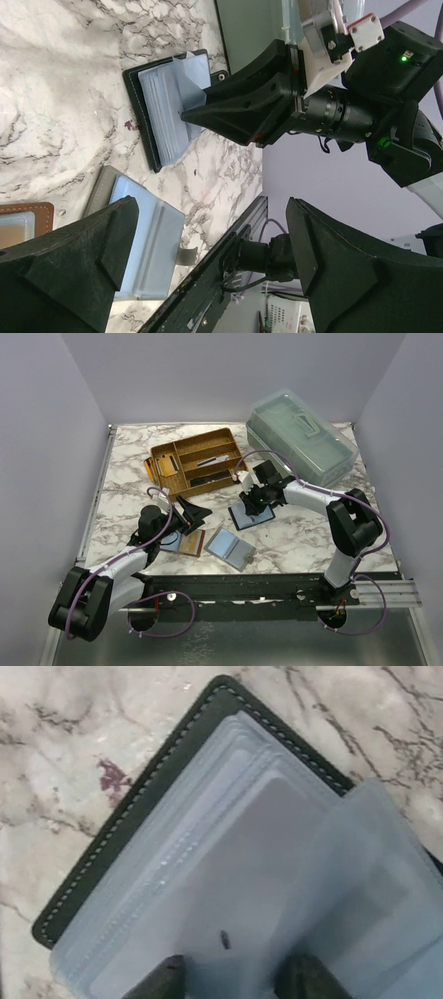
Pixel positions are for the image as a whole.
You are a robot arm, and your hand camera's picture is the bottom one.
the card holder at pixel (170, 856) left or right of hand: left
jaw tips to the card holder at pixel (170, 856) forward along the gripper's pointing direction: 2.1 centimetres
